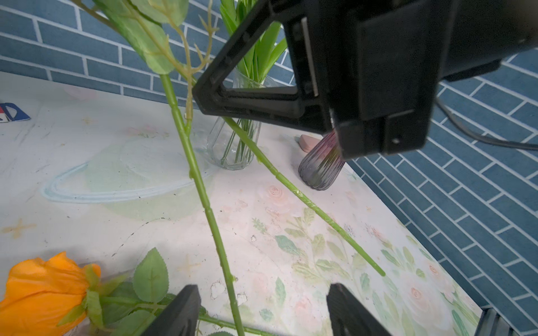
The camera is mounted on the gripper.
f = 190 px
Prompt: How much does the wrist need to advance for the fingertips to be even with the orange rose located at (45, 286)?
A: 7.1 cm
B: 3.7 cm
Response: B

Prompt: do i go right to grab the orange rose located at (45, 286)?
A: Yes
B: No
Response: B

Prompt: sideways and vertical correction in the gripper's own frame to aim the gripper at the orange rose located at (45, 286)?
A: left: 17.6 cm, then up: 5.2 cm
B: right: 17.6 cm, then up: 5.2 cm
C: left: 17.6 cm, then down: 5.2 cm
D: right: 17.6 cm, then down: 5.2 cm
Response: C

